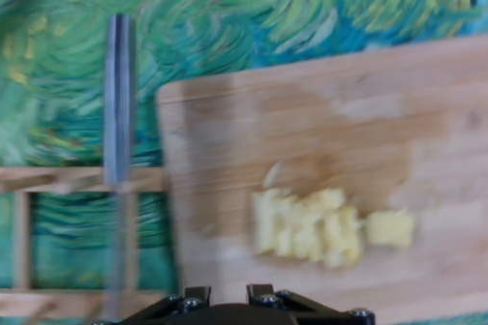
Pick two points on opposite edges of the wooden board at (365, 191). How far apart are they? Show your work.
True size ≈ 23.7 cm
Opposite edges: (347, 56), (383, 324)
Size in the image = sqrt((383 - 347)^2 + (324 - 56)^2) = 270 px
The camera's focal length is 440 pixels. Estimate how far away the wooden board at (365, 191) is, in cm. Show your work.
Distance from the camera = focal length * true size / size in the image = 440 * 23.7 / 270 = 38.6 cm
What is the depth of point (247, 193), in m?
0.380
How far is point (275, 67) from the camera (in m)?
0.373
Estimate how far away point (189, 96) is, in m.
0.374
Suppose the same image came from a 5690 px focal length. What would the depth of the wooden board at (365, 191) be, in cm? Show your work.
Distance from the camera = focal length * true size / size in the image = 5690 * 23.7 / 270 = 499.5 cm
